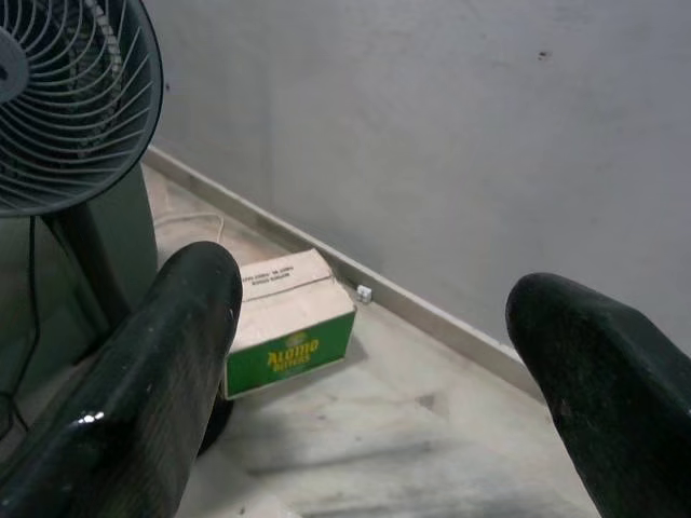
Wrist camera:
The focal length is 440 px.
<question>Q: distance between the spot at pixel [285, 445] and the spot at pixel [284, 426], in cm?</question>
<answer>I'd say 3.5 centimeters.</answer>
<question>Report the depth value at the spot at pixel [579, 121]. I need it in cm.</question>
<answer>66.1 centimeters, roughly.</answer>
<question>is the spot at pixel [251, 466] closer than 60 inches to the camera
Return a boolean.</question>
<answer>true</answer>
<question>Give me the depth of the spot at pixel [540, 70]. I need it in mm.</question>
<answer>I'd estimate 653 millimeters.</answer>
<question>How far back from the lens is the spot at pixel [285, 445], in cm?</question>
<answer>It's 84.8 centimeters away.</answer>
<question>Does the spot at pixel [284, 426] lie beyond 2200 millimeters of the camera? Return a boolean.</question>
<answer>false</answer>
